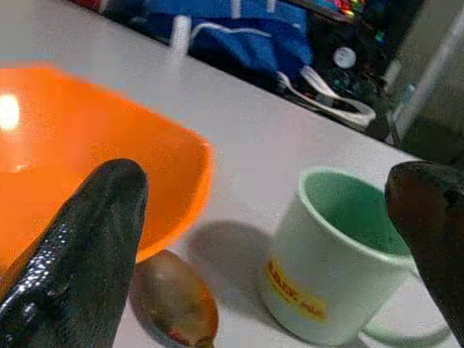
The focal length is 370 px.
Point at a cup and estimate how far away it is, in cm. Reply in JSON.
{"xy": [339, 259], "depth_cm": 18.6}
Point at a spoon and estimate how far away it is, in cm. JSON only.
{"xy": [176, 299], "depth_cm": 21.1}
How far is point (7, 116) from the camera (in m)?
0.26
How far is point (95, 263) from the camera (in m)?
0.07
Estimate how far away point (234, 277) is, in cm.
24.2
